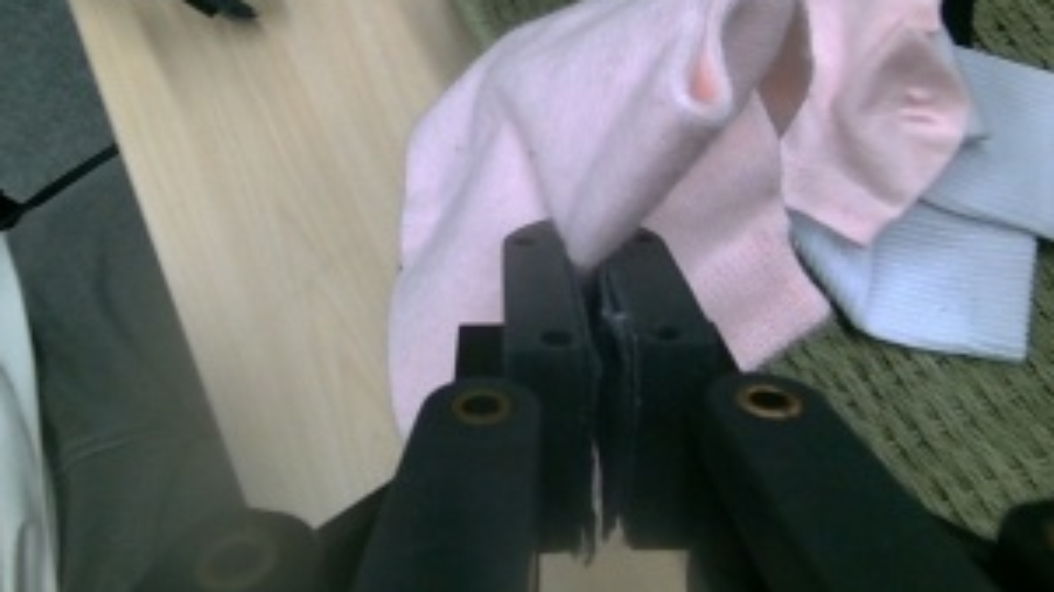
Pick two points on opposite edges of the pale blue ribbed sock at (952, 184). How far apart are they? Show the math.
True size ≈ 12.3 cm
Opposite edges: (914, 344), (984, 55)
Apparent size = sqrt((984 - 914)^2 + (344 - 55)^2) = 297 px
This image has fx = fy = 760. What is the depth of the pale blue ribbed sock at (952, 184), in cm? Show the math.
Depth = focal length * true size / apparent size = 760 * 12.3 / 297 = 31.5 cm
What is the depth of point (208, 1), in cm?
38.1
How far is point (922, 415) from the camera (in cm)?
29.8
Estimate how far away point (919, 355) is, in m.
0.301
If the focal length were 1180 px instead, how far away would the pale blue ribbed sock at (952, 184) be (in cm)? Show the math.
Depth = focal length * true size / apparent size = 1180 * 12.3 / 297 = 48.9 cm
